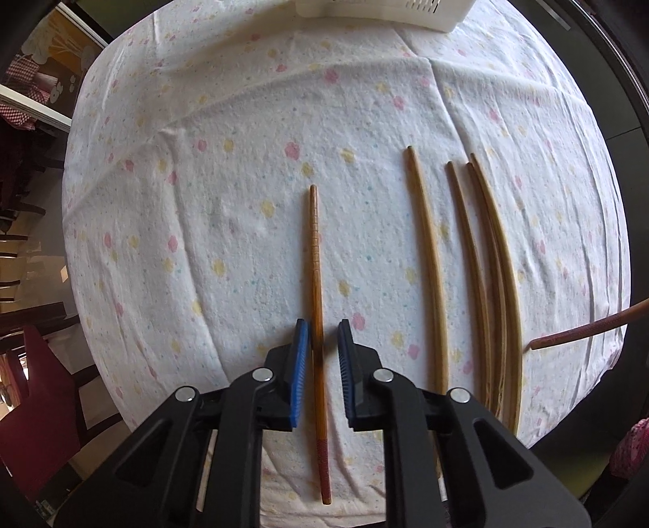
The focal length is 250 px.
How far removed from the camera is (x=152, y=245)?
12.9 centimetres

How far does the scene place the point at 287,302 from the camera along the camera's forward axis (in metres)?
0.130

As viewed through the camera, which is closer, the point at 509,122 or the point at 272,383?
the point at 272,383

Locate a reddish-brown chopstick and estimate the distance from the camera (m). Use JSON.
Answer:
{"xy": [315, 260], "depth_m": 0.128}

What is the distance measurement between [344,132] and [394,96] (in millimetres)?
43

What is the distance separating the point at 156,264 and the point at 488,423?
6.91 inches

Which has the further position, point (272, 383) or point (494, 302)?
point (494, 302)

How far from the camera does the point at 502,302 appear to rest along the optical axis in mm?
123

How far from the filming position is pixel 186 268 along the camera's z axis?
13.0cm

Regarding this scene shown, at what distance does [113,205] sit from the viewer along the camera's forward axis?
0.423 ft

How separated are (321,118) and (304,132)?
0.014 meters

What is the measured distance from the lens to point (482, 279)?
12.5 centimetres

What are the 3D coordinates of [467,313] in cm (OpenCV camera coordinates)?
(8.6, 2.8, 12.9)

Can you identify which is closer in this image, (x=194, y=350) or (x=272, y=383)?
(x=272, y=383)

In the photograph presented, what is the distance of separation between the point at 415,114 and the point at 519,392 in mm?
209

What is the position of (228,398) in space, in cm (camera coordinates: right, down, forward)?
(-2.8, 4.0, 6.4)

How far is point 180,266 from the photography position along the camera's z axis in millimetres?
130

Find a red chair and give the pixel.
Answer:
(44,405)

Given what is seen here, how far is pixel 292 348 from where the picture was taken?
9.7cm
